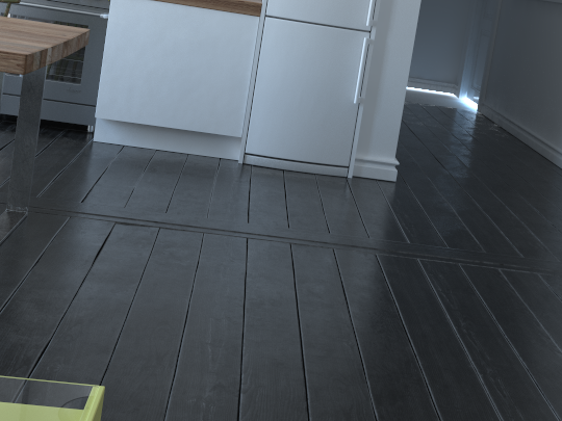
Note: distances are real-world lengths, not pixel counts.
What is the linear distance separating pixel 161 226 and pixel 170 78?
1.39 m

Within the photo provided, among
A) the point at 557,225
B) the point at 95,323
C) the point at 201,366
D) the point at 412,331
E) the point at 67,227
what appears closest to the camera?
the point at 201,366

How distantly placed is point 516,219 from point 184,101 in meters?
1.86

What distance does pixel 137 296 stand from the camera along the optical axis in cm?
302

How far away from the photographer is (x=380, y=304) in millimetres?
3234

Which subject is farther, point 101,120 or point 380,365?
point 101,120

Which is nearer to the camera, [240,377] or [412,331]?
[240,377]

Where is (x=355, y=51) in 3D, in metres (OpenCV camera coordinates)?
(0.40, -0.85, 4.88)

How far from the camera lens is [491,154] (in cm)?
646

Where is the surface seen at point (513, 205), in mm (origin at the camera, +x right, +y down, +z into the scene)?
(1271, -22, 4988)

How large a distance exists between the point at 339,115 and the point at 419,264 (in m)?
1.45

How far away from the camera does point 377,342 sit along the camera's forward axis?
9.53ft

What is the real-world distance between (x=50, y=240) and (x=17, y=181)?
35 cm

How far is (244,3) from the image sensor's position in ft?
15.8

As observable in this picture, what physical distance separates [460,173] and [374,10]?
1307mm

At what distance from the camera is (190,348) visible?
8.83 feet

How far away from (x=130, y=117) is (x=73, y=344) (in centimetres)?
250

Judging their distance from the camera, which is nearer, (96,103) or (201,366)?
(201,366)

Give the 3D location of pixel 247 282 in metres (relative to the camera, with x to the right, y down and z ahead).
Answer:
(-0.11, 0.24, 3.27)

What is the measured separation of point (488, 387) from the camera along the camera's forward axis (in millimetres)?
2696

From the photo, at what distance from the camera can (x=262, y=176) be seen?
4.82 m

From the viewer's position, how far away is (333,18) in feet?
15.8

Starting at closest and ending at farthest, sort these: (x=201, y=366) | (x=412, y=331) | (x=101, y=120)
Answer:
(x=201, y=366) → (x=412, y=331) → (x=101, y=120)
